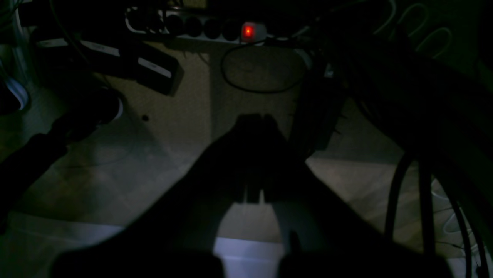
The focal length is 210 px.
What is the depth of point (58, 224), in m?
1.101
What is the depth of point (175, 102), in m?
0.699
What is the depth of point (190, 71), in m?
0.636
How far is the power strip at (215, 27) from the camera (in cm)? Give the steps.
Real size ≈ 32.4 cm
Opposite edges: (125, 18), (266, 33)
Size in the image = √((266 − 125)² + (33 − 18)²) = 142 px
Depth = focal length × real size / size in the image = 210 × 32.4 / 142 = 47.9 cm
